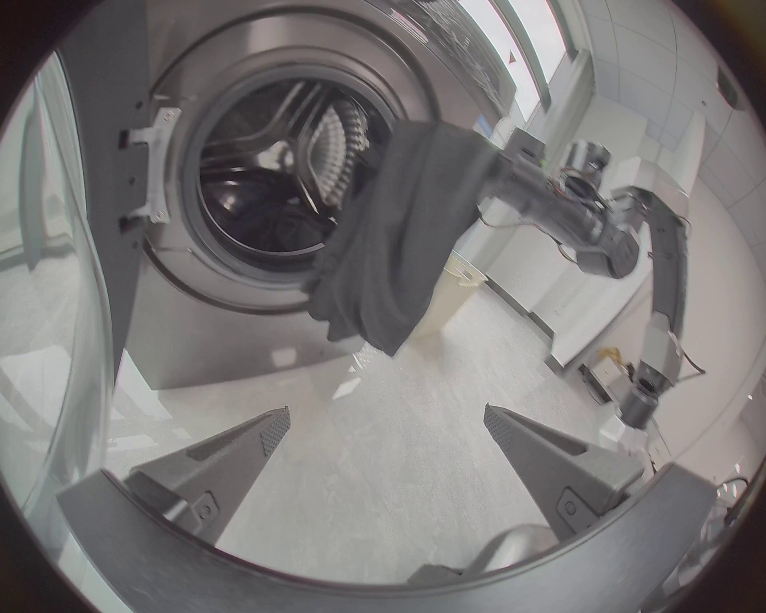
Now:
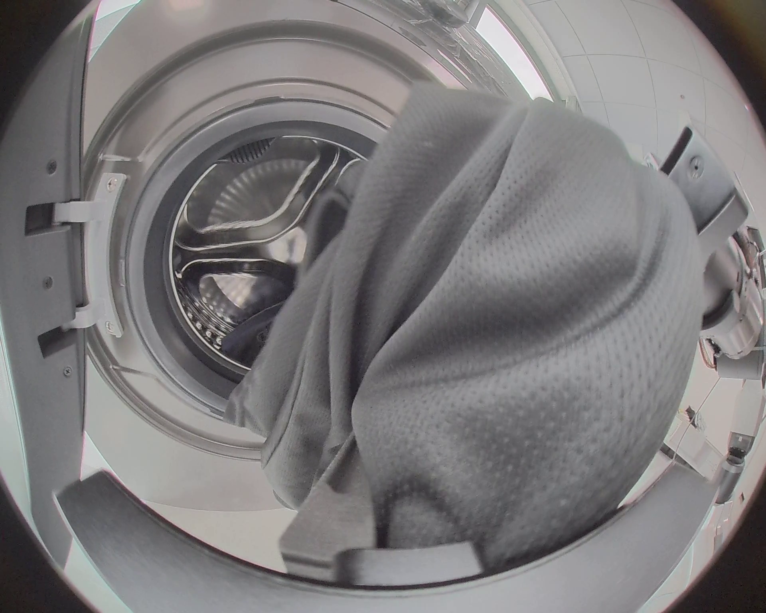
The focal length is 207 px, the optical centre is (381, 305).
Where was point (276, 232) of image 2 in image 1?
[263, 145]
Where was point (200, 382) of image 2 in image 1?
[225, 250]
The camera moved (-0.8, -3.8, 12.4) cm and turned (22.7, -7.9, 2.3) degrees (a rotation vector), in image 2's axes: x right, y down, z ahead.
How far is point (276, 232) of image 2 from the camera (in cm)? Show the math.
Match in image 1: (263, 145)
Lens distortion: too large to triangulate
Estimated depth ≈ 36.7 cm
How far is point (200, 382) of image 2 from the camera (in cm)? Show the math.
Match in image 1: (225, 250)
Lens distortion: too large to triangulate
Estimated depth ≈ 15.3 cm
